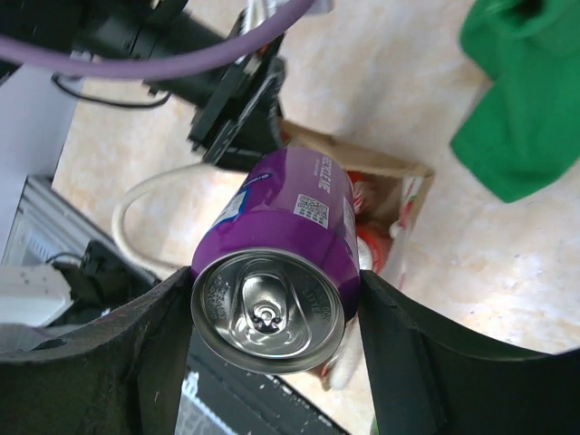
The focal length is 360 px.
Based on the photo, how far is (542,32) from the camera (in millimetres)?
223

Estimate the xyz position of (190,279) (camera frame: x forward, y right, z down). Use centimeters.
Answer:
(12.7, -3.5, 2.1)

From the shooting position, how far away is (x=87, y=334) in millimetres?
76

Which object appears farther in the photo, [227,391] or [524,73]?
[227,391]

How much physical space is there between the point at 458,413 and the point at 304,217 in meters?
0.08

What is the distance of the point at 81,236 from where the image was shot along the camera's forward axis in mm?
638

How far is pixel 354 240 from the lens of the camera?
5.66 inches

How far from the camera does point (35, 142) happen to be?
66.5cm

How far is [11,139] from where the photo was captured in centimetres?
62.8

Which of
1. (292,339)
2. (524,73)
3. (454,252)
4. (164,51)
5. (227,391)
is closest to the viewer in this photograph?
(292,339)

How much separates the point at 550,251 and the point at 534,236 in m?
0.02

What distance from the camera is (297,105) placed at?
46.1 centimetres

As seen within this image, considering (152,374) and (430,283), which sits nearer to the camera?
(152,374)

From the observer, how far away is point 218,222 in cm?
13.1

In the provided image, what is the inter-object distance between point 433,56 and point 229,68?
10.68 inches

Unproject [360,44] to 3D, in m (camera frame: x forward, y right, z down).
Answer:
(0.424, 0.084, -0.211)

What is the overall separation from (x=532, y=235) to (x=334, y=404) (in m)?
0.32

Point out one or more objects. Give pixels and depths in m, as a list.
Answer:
- purple can (285, 246): 0.116 m
